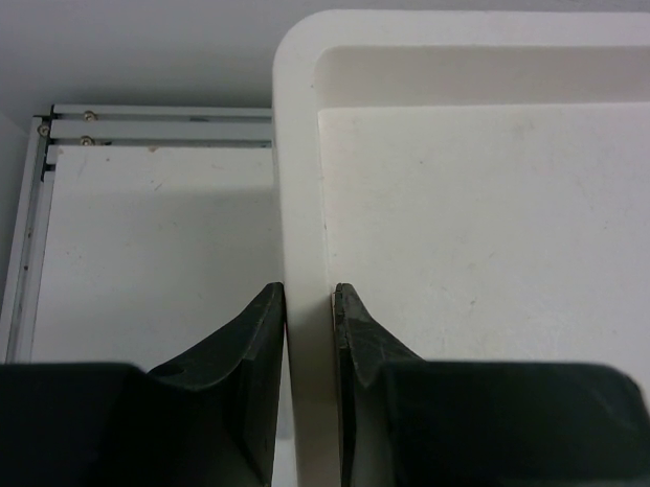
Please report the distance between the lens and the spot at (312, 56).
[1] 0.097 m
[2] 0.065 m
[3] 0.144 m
3

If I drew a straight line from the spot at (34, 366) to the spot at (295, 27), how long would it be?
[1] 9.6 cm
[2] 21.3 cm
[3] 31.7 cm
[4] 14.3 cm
4

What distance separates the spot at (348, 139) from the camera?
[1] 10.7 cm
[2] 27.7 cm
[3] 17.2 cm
3

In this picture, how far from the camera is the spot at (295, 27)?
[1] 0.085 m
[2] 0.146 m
2

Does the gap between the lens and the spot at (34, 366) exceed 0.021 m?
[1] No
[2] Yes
2

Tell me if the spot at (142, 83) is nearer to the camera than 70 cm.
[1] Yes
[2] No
1

